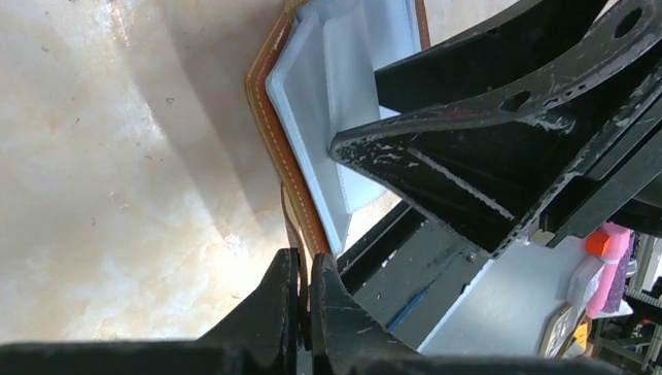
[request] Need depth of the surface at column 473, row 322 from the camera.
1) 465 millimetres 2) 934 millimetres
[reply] 1
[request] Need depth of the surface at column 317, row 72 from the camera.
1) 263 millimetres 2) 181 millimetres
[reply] 2
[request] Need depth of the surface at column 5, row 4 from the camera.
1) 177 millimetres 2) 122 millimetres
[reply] 2
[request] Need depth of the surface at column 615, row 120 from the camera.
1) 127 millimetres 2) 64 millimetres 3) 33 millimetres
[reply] 1
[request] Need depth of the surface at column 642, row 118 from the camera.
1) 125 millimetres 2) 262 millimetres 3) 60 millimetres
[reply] 1
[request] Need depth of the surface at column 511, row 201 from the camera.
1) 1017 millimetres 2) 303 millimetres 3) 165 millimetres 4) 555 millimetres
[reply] 3
